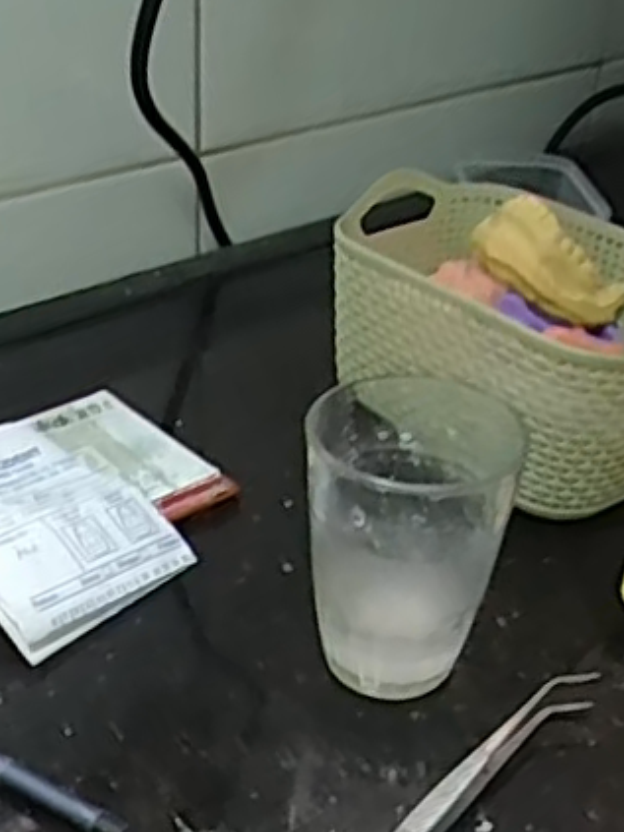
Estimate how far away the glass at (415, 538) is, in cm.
36.9
